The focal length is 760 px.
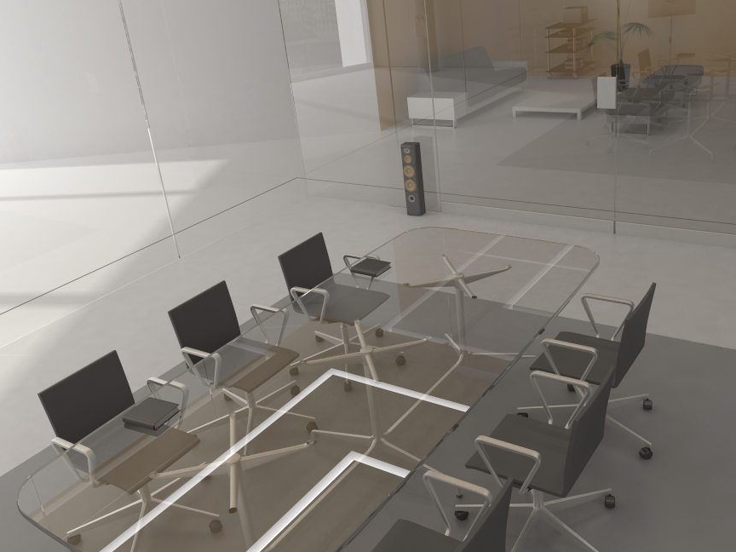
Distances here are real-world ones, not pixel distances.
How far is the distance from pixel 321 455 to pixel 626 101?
167 inches

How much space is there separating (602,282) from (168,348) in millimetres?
3200

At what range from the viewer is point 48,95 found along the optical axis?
226 inches

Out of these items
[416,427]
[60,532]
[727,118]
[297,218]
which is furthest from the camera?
[297,218]

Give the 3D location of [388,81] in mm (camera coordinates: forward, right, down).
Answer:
(7118, 190, -1842)

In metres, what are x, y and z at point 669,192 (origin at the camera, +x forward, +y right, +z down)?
(5.97, 2.42, -0.66)

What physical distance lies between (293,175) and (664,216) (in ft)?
12.6

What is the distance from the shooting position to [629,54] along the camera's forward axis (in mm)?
5725

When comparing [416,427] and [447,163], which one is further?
[447,163]

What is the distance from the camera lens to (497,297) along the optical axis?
12.9 feet

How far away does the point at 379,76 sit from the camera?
7153 mm

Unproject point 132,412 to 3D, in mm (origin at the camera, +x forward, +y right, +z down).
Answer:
(3278, -1009, 586)

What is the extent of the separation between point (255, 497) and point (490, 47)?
15.7 feet

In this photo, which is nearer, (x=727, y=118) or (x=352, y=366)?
(x=352, y=366)

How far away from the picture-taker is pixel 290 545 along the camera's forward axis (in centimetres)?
249

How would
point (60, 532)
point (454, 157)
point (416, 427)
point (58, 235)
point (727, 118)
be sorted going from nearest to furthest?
point (60, 532) < point (416, 427) < point (727, 118) < point (58, 235) < point (454, 157)

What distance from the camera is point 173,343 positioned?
5476 mm

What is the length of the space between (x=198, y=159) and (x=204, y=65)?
858 mm

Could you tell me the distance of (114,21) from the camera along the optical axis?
20.0 ft

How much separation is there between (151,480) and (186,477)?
0.45 ft

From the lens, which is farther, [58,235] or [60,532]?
[58,235]

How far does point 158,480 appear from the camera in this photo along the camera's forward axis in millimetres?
2881

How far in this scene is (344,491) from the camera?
2.70 meters
